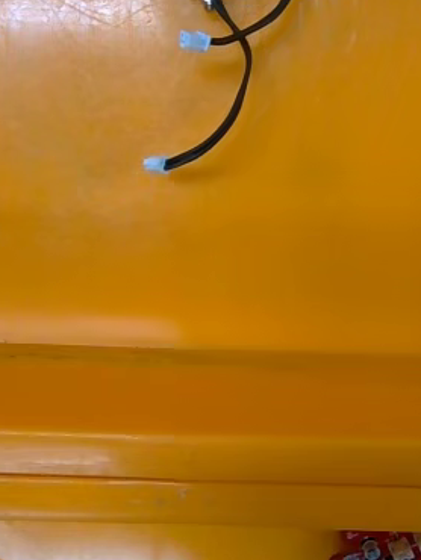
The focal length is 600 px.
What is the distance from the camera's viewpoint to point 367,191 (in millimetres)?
219

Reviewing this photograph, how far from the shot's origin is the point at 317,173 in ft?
0.72

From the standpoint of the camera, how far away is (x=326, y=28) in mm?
208

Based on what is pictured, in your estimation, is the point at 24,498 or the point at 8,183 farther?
the point at 8,183

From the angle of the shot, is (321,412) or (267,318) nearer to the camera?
(321,412)

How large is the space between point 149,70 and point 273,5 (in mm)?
47

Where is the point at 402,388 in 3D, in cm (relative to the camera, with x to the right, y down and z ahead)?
(6.8, 3.8, 20.6)

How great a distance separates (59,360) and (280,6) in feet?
0.47

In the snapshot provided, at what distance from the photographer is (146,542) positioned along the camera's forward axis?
0.25 m

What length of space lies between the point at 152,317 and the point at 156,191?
0.156 ft

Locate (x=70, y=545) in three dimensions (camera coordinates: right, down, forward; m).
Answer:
(-0.060, 0.114, 0.249)

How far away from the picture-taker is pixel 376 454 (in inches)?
6.71

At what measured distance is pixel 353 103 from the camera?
0.21m

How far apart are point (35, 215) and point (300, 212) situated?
0.321 feet

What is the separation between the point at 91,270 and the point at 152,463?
84mm

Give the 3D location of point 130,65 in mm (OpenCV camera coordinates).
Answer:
(-27, -74, 213)

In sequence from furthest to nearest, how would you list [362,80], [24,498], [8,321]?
[8,321]
[362,80]
[24,498]

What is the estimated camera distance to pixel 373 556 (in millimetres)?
231

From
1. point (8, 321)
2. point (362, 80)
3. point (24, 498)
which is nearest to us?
point (24, 498)

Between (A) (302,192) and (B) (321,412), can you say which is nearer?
(B) (321,412)

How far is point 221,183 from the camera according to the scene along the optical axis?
0.22m

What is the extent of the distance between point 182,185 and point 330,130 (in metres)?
0.06

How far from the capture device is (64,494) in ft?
0.58
